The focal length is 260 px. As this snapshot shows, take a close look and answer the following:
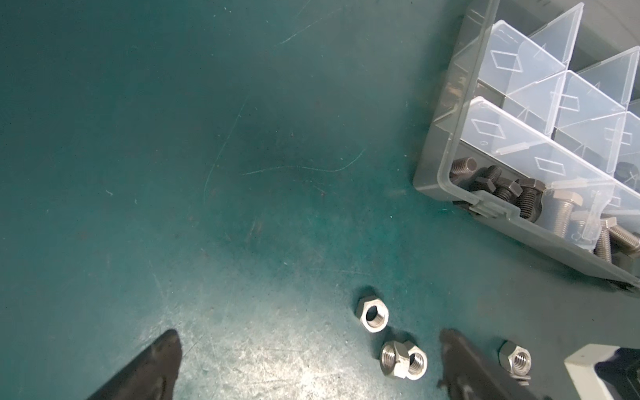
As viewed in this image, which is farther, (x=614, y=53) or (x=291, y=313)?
(x=614, y=53)

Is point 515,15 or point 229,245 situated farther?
point 515,15

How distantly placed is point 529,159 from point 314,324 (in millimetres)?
234

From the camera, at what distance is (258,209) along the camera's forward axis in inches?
8.23

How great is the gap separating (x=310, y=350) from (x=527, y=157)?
0.808ft

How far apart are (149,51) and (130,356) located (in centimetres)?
20.6

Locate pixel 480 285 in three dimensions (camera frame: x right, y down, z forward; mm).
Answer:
(152, 76, 260)

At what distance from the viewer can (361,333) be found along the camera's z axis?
0.23 meters

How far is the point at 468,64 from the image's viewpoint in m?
0.23

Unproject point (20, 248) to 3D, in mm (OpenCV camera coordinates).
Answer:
(-196, 30, 166)

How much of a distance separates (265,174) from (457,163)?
0.16 m

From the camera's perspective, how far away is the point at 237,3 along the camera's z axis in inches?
8.42

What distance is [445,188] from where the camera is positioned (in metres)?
0.20

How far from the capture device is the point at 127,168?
0.19m

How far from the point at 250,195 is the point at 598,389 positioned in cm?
26.7

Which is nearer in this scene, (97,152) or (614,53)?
(97,152)

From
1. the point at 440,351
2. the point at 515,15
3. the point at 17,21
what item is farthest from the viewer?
the point at 515,15

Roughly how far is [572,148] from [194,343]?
14.91 inches

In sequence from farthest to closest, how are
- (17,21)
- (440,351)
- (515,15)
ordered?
(515,15) > (440,351) > (17,21)

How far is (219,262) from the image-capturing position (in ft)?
0.65

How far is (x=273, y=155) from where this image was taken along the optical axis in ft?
0.70

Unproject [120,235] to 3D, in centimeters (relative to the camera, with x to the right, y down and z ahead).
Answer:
(-14.1, 2.4, 18.2)

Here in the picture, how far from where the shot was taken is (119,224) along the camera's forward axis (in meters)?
0.18
